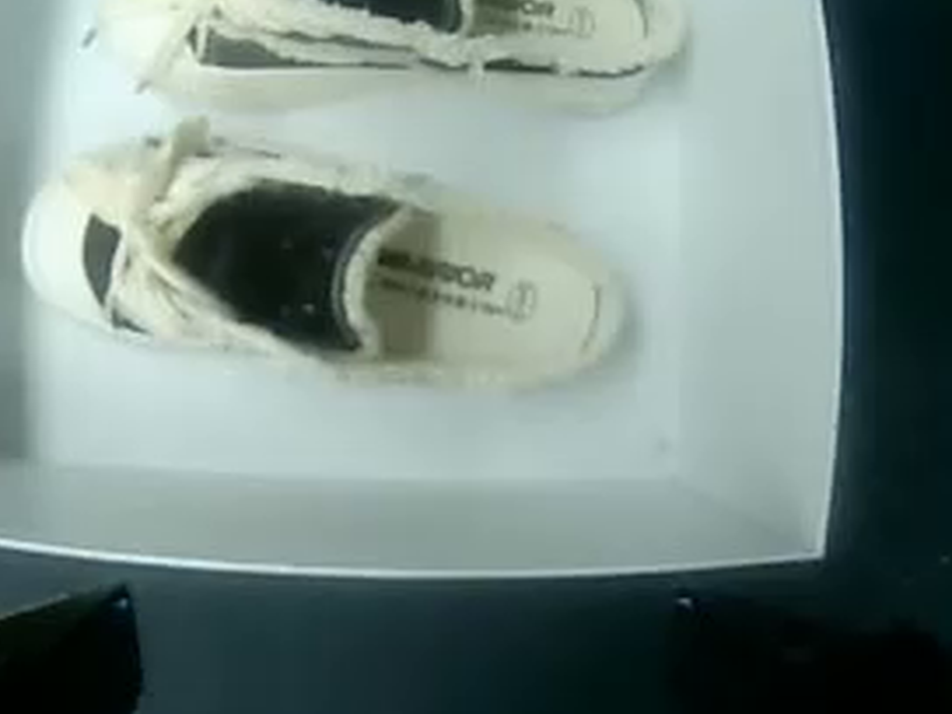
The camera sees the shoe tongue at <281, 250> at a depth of 0.28 metres.
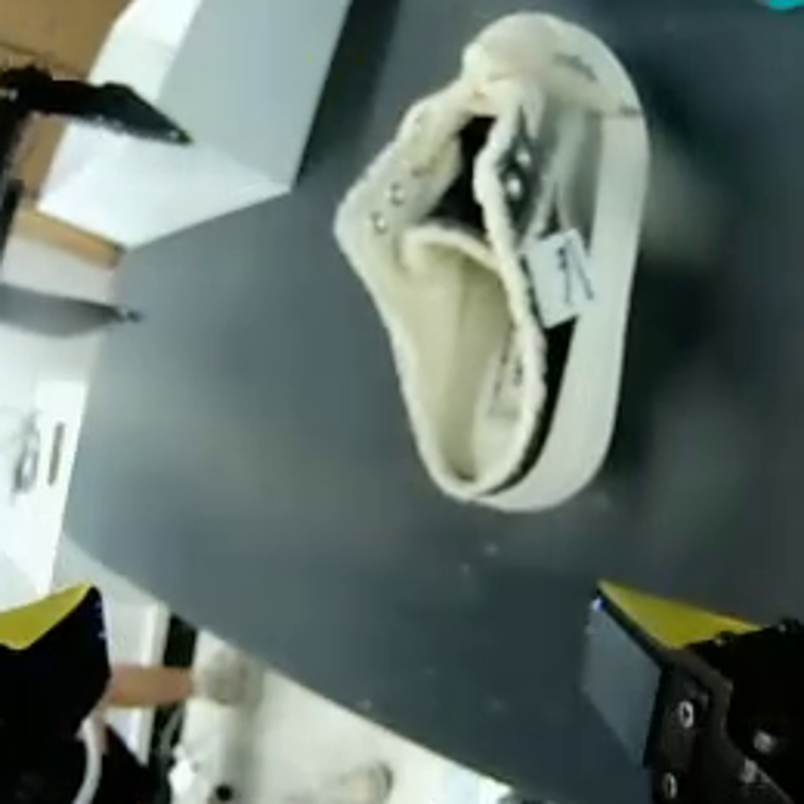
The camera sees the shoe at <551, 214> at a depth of 0.26 metres.
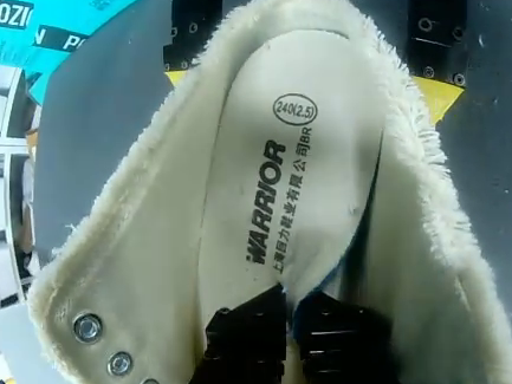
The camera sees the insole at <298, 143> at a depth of 0.09 metres.
